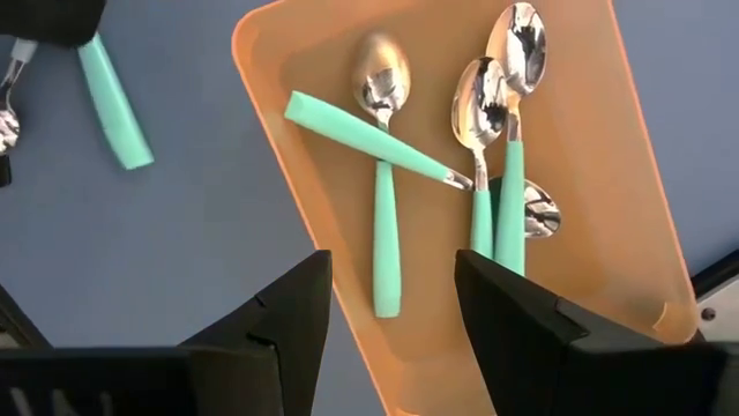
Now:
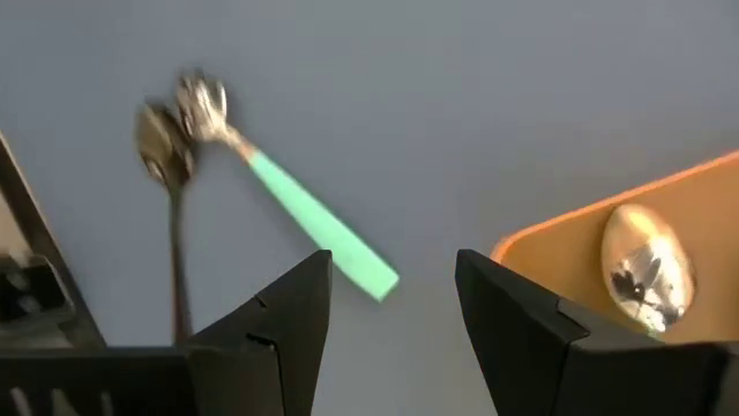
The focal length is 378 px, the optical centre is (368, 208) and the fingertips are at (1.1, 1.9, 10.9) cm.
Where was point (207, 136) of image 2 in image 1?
out of view
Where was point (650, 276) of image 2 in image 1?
[387, 94]
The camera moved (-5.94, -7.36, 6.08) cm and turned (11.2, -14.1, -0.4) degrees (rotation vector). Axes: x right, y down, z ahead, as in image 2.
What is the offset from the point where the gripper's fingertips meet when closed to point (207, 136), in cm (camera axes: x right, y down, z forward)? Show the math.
In image 1: out of view, so can't triangulate
Estimated depth ≈ 23.4 cm
Right of the camera = (x − centre x) × depth / focal length = (207 − 368) × 23.4 / 378 = -10.0 cm
Down from the camera = (y − centre y) × depth / focal length = (136 − 208) × 23.4 / 378 = -4.5 cm
From the fingertips = (right, down, depth) − fingertips = (-10.0, -4.5, 23.4) − (1.1, 1.9, 10.9) = (-11.1, -6.4, 12.5) cm
Is that point where the fingertips would close? no
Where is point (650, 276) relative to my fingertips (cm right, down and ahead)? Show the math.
In image 1: (387, 94)
Lens distortion: small
With the camera's turn undone = (387, 94) rotated by (-11.2, 14.1, 0.4) degrees = (482, 169)
Disparity in x = 482 − 650 = -168 px
Pixels from centre = 482 − 368 = 114 px
Depth = (focal length × move right − pixels from centre × move ahead) / disparity = (378 × (-5.94) − 114 × 6.08) / (-168) = (-2245.32 − 693.12) / (-168) = -2938.44 / (-168) = 17.5 cm
Right of the camera ≈ 13.3 cm
Down from the camera ≈ 3.2 cm
From the fingertips = (right, down, depth) − fingertips = (13.3, 3.2, 17.5) − (1.1, 1.9, 10.9) = (12.2, 1.3, 6.6) cm
Is that point where the fingertips would close? no
